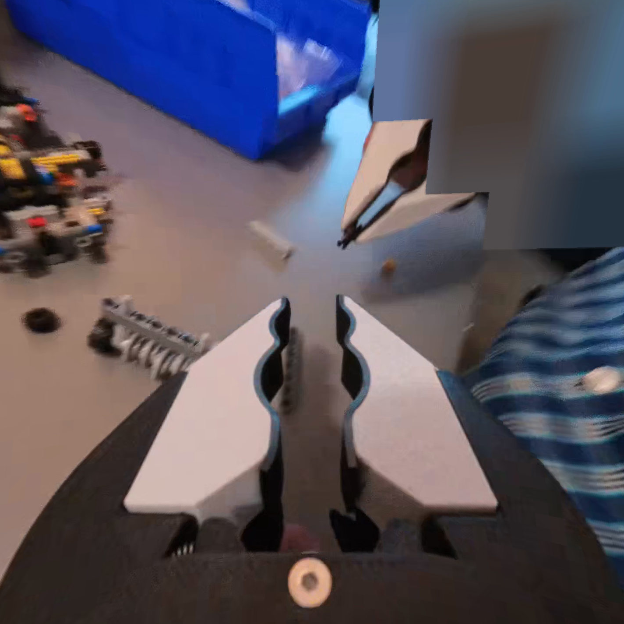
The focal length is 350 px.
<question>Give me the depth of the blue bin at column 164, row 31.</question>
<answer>Its depth is about 290 millimeters.</answer>
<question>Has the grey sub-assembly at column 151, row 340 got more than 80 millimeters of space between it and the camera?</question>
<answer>Yes</answer>
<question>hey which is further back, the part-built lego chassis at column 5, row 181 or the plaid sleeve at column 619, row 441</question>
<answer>I think the part-built lego chassis.</answer>
